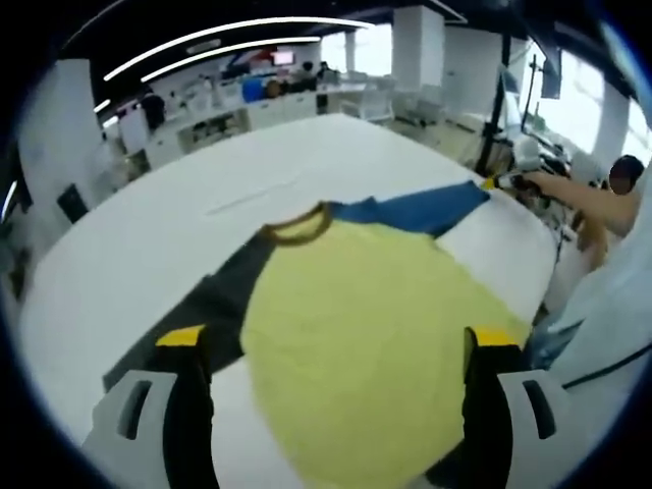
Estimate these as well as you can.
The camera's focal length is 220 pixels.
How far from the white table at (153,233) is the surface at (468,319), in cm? 67.4
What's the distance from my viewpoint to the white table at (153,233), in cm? 39.5
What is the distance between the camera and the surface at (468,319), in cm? 24.9
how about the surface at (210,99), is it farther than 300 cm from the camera Nope
